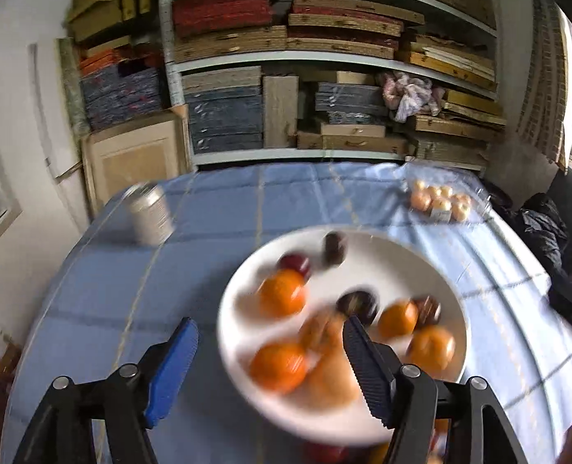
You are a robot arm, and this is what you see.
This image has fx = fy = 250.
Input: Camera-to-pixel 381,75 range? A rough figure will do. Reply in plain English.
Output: Pixel 381,75 sits about 1128 millimeters away.
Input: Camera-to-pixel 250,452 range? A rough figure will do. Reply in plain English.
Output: Pixel 250,452 sits about 148 millimeters away.
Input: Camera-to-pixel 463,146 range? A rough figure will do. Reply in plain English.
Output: Pixel 463,146 sits about 1168 millimeters away.
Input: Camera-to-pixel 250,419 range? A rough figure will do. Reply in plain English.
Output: Pixel 250,419 sits about 173 millimeters away.
